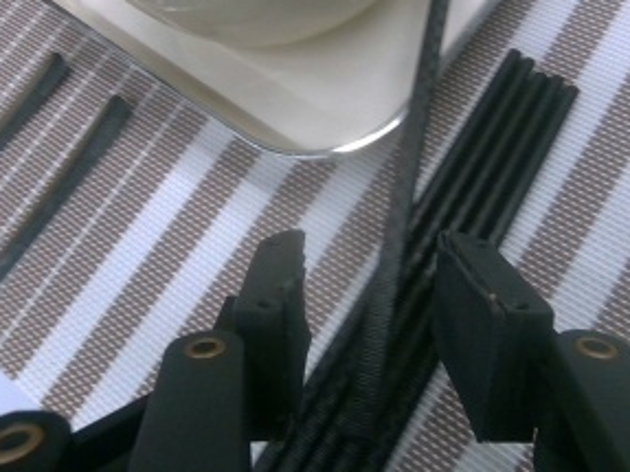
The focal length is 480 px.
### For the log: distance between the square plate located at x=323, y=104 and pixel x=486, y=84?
Around 4.9 centimeters.

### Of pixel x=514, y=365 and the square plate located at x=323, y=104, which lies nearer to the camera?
Pixel x=514, y=365 is nearer the lens.

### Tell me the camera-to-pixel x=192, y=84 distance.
Maybe 15.6 centimeters.

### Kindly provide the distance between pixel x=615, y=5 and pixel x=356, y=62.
Somewhere around 8.0 centimeters.

